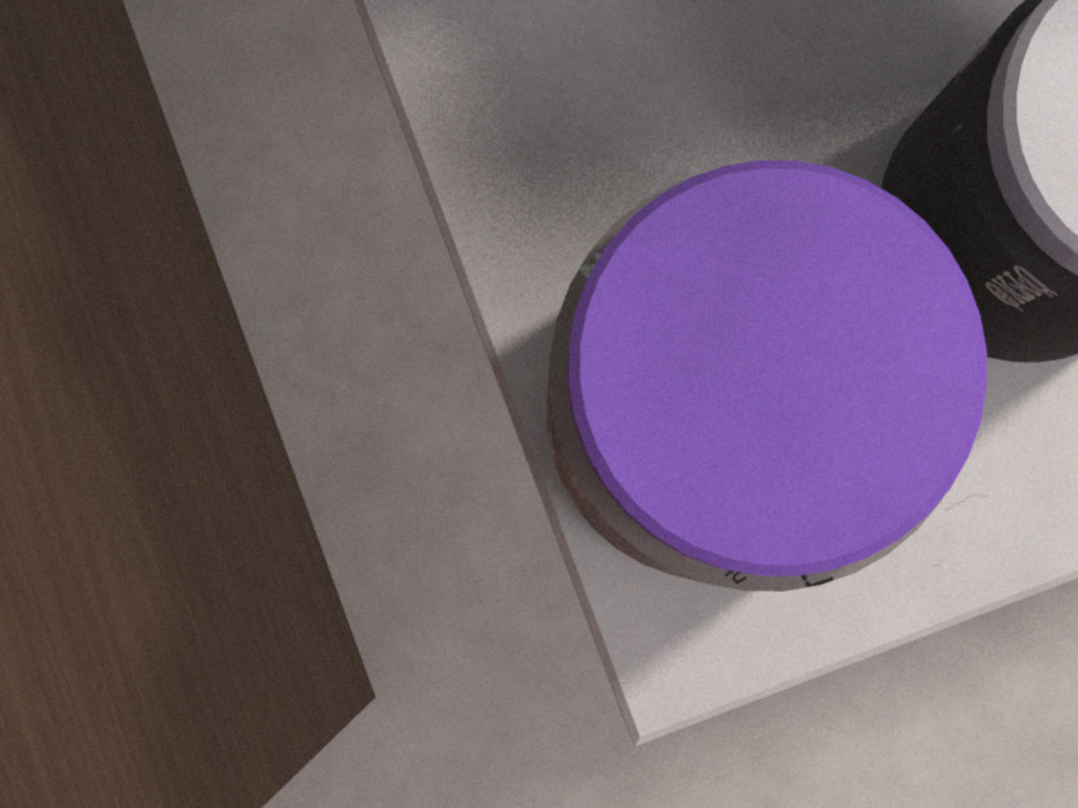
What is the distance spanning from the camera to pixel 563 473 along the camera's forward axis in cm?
36.2

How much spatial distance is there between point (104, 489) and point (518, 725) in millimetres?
623

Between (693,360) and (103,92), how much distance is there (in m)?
0.789

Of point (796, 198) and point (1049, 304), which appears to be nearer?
point (796, 198)

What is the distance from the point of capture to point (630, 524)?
31.0cm

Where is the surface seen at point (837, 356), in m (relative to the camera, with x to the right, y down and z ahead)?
(0.054, -0.008, 0.295)

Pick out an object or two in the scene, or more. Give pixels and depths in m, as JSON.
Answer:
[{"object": "jar", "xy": [764, 377], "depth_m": 0.295}]

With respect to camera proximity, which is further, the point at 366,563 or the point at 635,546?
the point at 366,563

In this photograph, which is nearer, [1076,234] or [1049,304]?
[1076,234]

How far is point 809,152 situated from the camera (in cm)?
41.7

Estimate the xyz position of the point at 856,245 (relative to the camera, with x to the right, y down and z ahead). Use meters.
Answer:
(0.057, -0.029, 0.297)

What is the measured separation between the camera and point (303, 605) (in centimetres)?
103.5

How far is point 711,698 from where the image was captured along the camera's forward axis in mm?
406

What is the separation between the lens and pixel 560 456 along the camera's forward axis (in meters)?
0.346

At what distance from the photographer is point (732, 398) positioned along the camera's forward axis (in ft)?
0.967

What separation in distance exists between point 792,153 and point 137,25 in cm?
94.5

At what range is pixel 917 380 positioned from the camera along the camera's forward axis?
29.5 centimetres

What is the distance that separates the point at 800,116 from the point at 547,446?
0.106 meters
